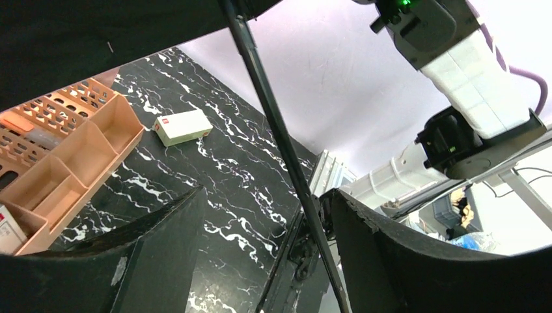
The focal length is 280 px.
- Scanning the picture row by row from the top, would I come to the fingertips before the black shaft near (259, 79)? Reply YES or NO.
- NO
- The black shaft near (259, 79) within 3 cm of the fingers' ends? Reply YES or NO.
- NO
